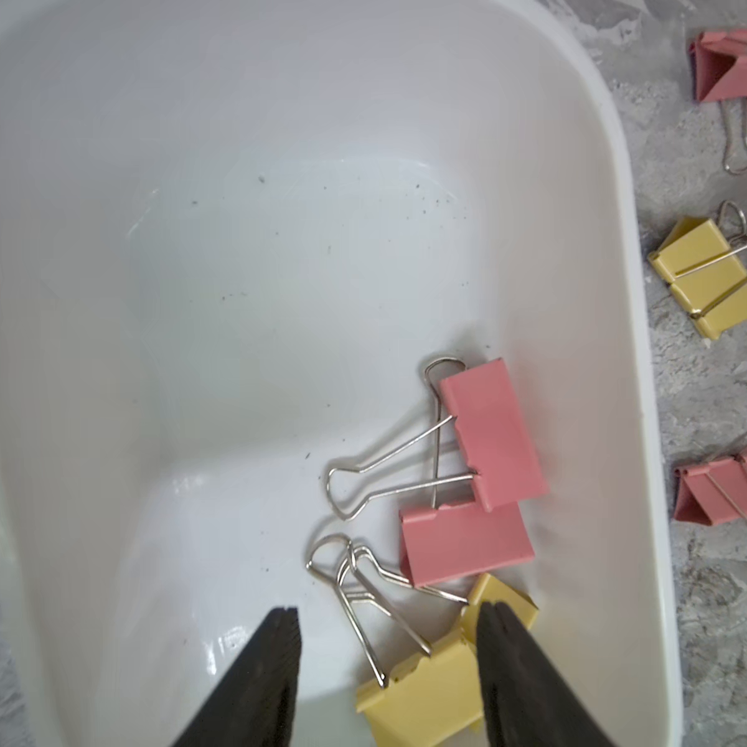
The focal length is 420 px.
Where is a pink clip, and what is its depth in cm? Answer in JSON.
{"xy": [459, 538], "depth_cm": 15.8}
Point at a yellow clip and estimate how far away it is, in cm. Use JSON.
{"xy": [695, 242], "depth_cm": 18.0}
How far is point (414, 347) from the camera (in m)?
0.164
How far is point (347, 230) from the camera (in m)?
0.155
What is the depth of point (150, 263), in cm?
13.9
